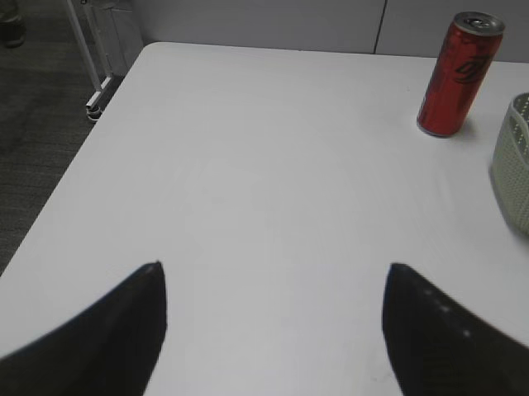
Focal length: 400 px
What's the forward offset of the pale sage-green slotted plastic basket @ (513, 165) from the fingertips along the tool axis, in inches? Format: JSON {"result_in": 11.7}
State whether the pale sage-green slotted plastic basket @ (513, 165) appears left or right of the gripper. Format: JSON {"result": "right"}
